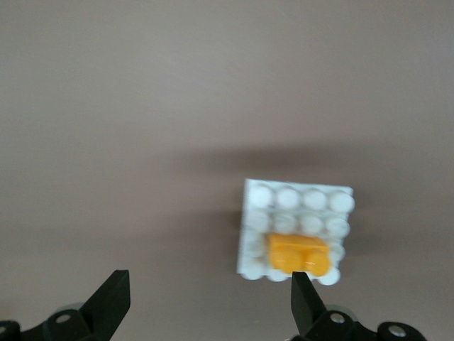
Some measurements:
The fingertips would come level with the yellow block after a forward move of 13.6 cm.
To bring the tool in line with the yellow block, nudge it right.
